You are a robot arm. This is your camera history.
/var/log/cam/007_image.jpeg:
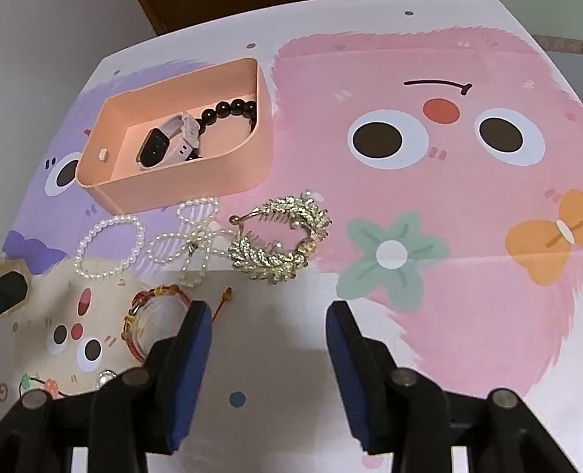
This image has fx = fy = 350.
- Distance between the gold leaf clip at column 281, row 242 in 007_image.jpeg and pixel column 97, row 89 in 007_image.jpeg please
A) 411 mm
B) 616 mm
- A) 411 mm
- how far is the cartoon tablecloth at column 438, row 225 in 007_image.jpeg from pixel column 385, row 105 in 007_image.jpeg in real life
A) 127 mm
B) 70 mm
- A) 127 mm
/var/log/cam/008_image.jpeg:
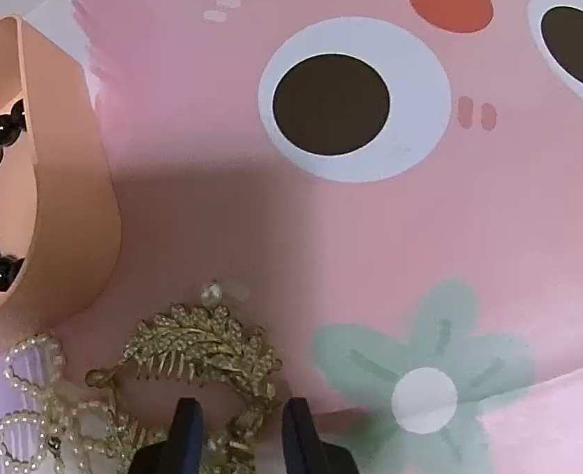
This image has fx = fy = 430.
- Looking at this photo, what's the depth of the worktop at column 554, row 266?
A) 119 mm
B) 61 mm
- A) 119 mm
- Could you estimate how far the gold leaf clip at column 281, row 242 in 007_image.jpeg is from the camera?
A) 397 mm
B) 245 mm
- B) 245 mm
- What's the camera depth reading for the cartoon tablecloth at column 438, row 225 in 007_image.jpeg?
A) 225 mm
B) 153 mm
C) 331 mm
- A) 225 mm
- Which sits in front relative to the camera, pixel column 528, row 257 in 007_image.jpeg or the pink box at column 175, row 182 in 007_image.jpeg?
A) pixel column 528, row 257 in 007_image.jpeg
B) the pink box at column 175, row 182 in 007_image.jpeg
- A) pixel column 528, row 257 in 007_image.jpeg
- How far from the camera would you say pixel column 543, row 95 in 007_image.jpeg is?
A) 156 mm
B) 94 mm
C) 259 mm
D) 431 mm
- C) 259 mm
